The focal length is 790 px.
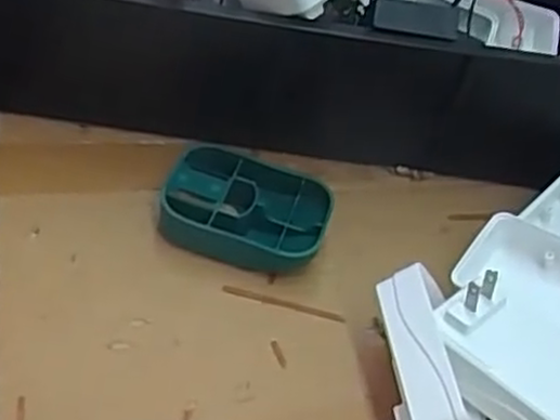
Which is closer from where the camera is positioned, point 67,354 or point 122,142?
point 67,354

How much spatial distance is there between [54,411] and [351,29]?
255 mm

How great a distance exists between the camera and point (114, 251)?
43.3cm

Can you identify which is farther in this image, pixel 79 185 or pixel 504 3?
pixel 504 3

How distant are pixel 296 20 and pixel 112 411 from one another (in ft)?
0.752

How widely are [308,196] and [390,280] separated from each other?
95mm

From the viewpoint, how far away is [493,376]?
367 millimetres

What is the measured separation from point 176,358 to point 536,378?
17.2 cm

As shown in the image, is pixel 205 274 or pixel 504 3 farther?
pixel 504 3

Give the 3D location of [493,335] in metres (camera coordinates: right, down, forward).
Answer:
(0.103, 0.060, 0.382)

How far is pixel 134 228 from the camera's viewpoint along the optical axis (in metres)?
0.447

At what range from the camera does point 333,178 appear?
50.7 centimetres

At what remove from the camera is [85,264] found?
42.3 centimetres

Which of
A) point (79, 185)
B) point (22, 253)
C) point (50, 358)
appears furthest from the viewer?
point (79, 185)

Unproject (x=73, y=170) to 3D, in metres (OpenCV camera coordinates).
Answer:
(-0.124, -0.024, 0.470)

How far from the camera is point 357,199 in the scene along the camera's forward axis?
0.503 meters

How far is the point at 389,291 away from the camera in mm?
391

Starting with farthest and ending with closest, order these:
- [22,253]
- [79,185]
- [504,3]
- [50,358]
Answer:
[504,3] → [79,185] → [22,253] → [50,358]

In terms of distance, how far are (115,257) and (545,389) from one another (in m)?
0.229

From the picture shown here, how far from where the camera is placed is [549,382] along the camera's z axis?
364mm

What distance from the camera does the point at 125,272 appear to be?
0.425 meters

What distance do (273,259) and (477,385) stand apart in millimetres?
125

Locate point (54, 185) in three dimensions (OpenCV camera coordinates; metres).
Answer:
(-0.132, -0.014, 0.460)
